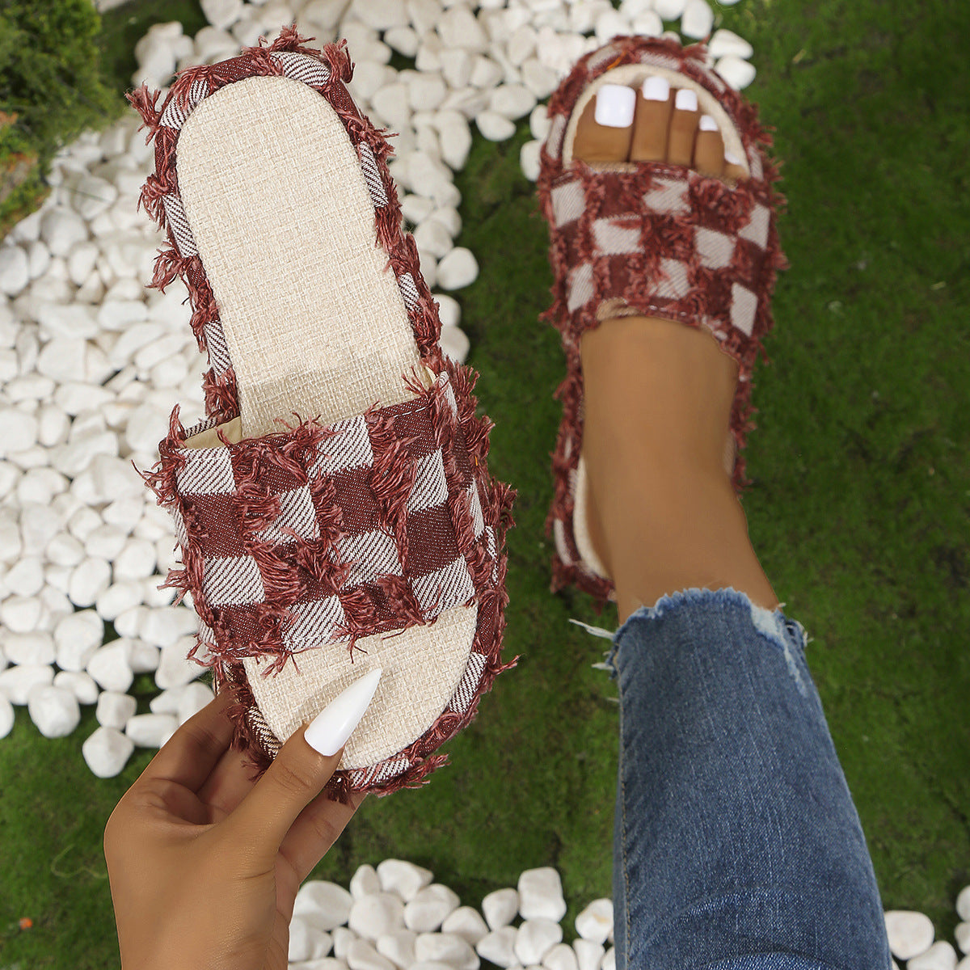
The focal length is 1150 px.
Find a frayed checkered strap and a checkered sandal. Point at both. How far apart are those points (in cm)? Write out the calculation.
Frayed checkered strap: at (331, 529), depth: about 39.2 cm
Checkered sandal: at (351, 441), depth: about 39.0 cm
Gap across the image: about 3.0 cm
Depth gap = 39.2 - 39.0 = 0.2 cm
Total distance = sqrt(gap across the image^2 + depth gap^2) = sqrt(3.0^2 + 0.2^2) = 3.0 cm
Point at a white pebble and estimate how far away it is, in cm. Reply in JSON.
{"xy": [323, 904], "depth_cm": 51.9}
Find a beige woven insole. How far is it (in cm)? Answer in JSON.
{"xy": [312, 358], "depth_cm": 41.0}
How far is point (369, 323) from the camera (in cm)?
40.9
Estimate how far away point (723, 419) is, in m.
0.523
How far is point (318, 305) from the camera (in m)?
0.409
